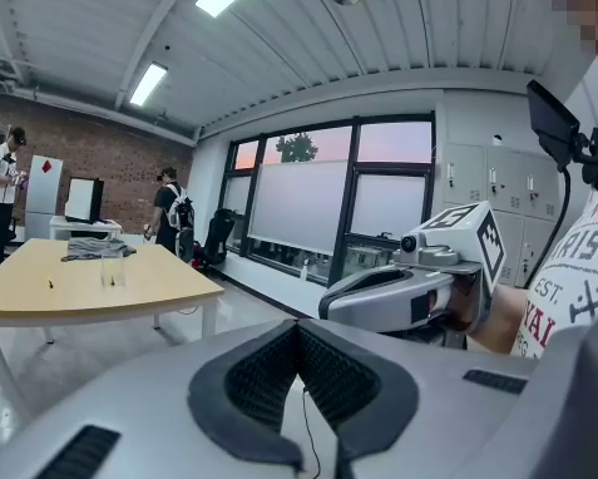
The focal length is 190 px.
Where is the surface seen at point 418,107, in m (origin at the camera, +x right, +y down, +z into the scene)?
(1.385, -1.511, 1.691)

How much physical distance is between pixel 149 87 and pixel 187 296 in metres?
2.77

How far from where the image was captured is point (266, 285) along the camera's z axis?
265.9 centimetres

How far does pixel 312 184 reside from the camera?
101.49 inches

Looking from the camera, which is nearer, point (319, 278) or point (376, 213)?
point (376, 213)

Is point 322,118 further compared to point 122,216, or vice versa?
point 122,216

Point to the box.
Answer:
[113,273]

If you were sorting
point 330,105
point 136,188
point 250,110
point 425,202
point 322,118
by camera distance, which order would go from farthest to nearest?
point 136,188, point 250,110, point 322,118, point 330,105, point 425,202

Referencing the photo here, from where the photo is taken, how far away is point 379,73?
5.342 feet

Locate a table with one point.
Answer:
(94, 295)

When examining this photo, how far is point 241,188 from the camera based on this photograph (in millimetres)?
3441

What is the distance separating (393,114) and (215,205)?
11.424ft

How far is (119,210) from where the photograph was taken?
2.93m

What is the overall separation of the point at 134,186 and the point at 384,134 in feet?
15.05

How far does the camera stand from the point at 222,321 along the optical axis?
75.07 inches

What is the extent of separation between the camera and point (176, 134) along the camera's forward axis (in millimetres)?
3321

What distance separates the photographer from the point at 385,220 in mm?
2065

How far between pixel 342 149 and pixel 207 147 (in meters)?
3.04

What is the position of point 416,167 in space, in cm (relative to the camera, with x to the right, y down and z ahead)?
(130.1, -78.1, 180.9)

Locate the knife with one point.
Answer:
(52,282)
